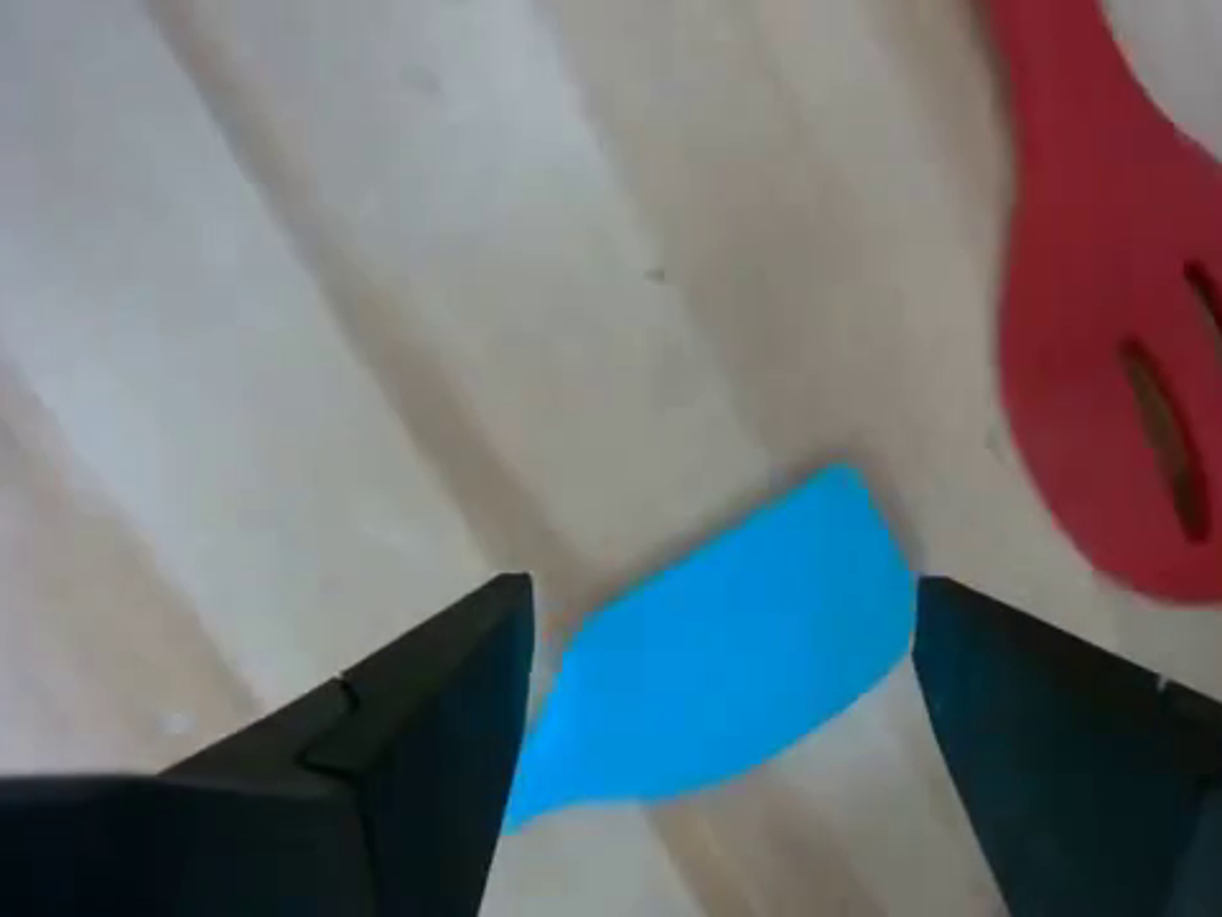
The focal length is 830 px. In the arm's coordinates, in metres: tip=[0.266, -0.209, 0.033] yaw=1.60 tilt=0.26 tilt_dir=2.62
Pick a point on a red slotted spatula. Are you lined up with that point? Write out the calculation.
Red slotted spatula: pixel (1172, 378)
Going straight down, the gripper lands at: (698, 570)
Error right in the picture ≈ 0.071 m
Error up in the picture ≈ 0.029 m
Picture right, in the arm's axes = (cos(yaw), sin(yaw)) = (cos(1.60), sin(1.60)) = (-0.029, 1.000)
Picture up, in the arm's axes = (-sin(yaw), cos(yaw)) = (-1.000, -0.029)
Move = error right × picture right + error up × picture up = 0.071 × (-0.029, 1.000) + 0.029 × (-1.000, -0.029) = (-0.031, 0.070) m
Goal = tip + move = (0.266, -0.209) + (-0.031, 0.070) = (0.235, -0.139) m
Length of the move = √((-0.031)² + 0.070²) = 0.077 m
Lined up (within 0.02 m)? 0.077 ≥ 0.02, so no
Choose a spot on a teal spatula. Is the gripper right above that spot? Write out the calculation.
Teal spatula: pixel (749, 640)
Going straight down, the gripper lands at: (698, 570)
Error right in the picture ≈ 0.009 m
Error up in the picture ≈ -0.012 m
Picture right, in the arm's axes = (cos(yaw), sin(yaw)) = (cos(1.60), sin(1.60)) = (-0.029, 1.000)
Picture up, in the arm's axes = (-sin(yaw), cos(yaw)) = (-1.000, -0.029)
Move = error right × picture right + error up × picture up = 0.009 × (-0.029, 1.000) + (-0.012) × (-1.000, -0.029) = (0.012, 0.009) m
Goal = tip + move = (0.266, -0.209) + (0.012, 0.009) = (0.278, -0.200) m
Length of the move = √(0.012² + 0.009²) = 0.015 m
Lined up (within 0.02 m)? 0.015 < 0.02, so yes
